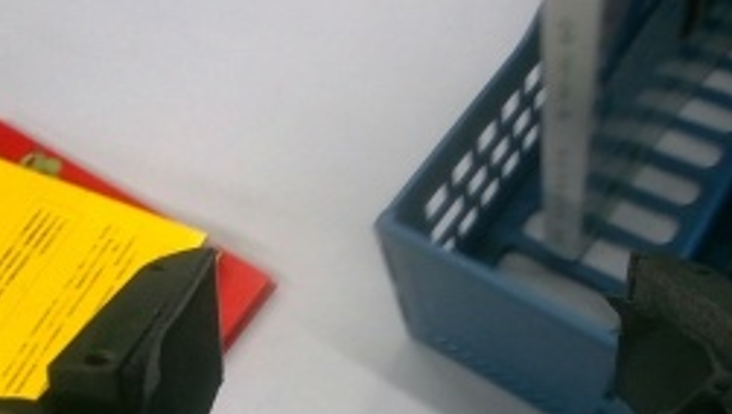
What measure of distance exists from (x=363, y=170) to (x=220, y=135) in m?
0.091

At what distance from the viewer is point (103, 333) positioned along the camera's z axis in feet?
0.236

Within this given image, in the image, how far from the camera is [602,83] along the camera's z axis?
201 mm

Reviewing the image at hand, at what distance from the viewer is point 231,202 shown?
0.335 meters

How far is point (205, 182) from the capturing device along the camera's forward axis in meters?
0.347

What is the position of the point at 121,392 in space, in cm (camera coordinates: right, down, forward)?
(-2.6, 1.9, 6.5)

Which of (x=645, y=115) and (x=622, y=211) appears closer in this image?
(x=645, y=115)

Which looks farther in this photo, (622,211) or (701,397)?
(622,211)

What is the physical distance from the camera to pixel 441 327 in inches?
9.46

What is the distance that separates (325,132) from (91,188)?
132mm

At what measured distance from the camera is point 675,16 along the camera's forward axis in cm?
24.1

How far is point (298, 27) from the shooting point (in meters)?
0.404

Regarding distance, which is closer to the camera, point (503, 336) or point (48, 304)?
point (503, 336)

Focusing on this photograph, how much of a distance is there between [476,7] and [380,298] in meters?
0.195

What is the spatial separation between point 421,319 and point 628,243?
0.102 m

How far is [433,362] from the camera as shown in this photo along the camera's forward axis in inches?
10.39

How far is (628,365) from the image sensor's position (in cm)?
9.6

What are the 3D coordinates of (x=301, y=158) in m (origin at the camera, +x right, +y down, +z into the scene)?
(-0.034, -0.025, 0.342)

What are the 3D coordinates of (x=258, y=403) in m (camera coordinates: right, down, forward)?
(-0.047, 0.085, 0.270)

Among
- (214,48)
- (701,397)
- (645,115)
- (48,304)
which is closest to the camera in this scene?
(701,397)

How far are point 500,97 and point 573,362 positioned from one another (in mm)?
98

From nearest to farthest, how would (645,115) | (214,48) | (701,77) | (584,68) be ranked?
(584,68) → (645,115) → (701,77) → (214,48)

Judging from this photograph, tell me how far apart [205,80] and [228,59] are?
20 millimetres
